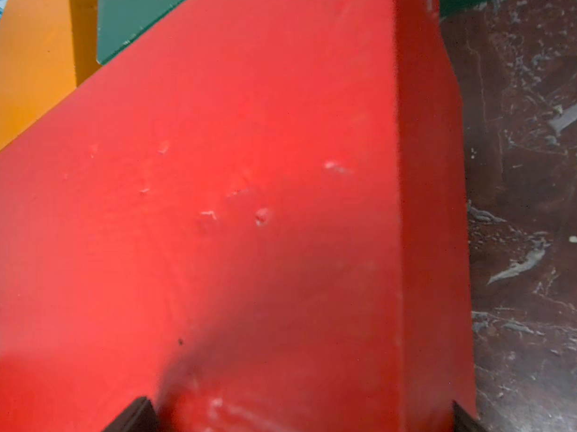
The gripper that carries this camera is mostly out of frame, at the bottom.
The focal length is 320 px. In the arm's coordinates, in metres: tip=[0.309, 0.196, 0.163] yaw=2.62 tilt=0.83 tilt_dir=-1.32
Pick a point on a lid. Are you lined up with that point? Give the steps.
Lid: at (213, 199)
Spot straight below the gripper: (292, 413)
Offset right in the image ~ -0.011 m
Offset up in the image ~ 0.059 m
Image right, in the arm's axes = (cos(yaw), sin(yaw)) = (cos(2.62), sin(2.62)) = (-0.867, 0.498)
Image up, in the arm's axes = (-sin(yaw), cos(yaw)) = (-0.498, -0.867)
Move = offset right * image right + offset up * image up = -0.011 * (-0.867, 0.498) + 0.059 * (-0.498, -0.867) = (-0.020, -0.057) m
Goal = tip + move = (0.309, 0.196) + (-0.020, -0.057) = (0.289, 0.139) m
Length of the move = sqrt((-0.020)**2 + (-0.057)**2) = 0.060 m
Lined up (within 0.02 m)? 0.060 >= 0.02, so no
